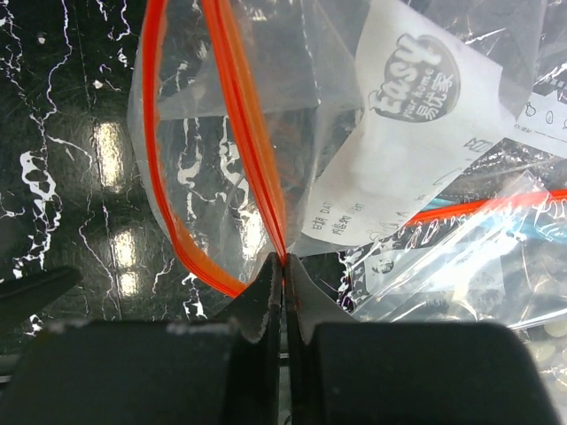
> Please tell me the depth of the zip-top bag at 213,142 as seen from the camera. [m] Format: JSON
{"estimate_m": 0.310}
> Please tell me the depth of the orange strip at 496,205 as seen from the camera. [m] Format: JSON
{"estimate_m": 0.336}
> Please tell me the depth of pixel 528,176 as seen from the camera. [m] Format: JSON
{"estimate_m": 0.321}
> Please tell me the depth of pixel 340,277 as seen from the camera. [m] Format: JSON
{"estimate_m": 0.368}
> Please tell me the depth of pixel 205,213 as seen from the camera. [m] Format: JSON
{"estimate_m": 0.328}
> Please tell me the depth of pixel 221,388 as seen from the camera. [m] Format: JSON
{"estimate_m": 0.033}
